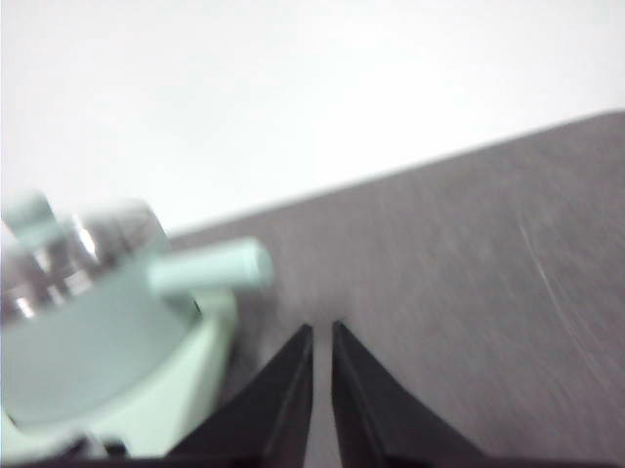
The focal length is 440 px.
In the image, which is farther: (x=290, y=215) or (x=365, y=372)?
(x=290, y=215)

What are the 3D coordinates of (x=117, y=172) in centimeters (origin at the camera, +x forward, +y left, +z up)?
(73.3, 33.6, 10.1)

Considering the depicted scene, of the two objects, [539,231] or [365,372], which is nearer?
[365,372]

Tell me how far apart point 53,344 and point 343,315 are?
229mm

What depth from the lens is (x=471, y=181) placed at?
1.968ft

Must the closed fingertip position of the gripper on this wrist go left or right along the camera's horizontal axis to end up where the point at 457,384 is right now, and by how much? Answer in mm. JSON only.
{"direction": "right", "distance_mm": 92}

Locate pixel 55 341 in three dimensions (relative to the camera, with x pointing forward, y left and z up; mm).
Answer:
(273, 164, -68)

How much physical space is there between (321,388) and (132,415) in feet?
0.43

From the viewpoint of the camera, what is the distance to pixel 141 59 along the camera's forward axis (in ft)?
2.16

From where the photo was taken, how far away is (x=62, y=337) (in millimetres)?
274

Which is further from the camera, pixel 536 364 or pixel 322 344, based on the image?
pixel 322 344

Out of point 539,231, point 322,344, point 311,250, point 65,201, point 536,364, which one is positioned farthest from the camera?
point 65,201

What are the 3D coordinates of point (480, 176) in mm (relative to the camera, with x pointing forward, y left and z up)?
(605, -220, 76)

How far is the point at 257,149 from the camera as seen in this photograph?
72.0cm

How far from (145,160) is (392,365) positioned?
1.850 ft

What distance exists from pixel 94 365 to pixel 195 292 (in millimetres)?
77

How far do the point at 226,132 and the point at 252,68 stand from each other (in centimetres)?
10.7

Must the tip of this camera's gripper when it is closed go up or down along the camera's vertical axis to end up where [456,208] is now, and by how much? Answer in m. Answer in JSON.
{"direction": "up", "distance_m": 0.060}

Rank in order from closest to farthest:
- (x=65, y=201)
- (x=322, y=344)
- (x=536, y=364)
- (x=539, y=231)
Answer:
(x=536, y=364)
(x=322, y=344)
(x=539, y=231)
(x=65, y=201)

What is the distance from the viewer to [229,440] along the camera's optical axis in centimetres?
7.0

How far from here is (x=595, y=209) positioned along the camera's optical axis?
449 mm

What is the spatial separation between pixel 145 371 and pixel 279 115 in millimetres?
485

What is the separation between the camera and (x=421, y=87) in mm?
678

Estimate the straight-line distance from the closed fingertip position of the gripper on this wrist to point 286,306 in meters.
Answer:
0.33

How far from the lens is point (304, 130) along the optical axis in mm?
706

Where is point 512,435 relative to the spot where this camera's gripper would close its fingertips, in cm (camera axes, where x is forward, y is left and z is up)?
(13.2, -11.0, -8.8)

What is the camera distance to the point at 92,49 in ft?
2.14
